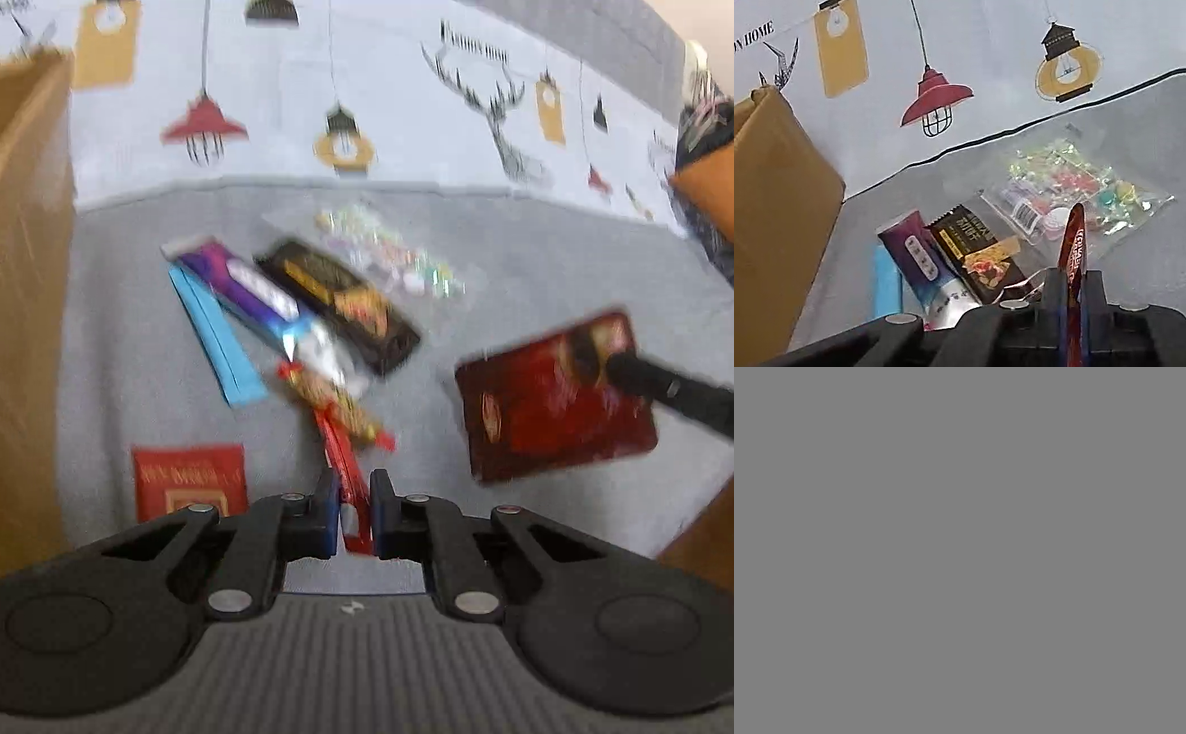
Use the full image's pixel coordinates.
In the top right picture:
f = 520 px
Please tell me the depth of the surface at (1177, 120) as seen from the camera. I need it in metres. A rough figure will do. 0.34 m
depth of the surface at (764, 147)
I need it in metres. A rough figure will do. 0.43 m
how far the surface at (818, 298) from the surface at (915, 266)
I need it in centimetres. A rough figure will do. 11 cm
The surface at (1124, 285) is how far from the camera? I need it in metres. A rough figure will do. 0.27 m
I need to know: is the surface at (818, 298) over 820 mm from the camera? nope
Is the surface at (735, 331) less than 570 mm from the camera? yep
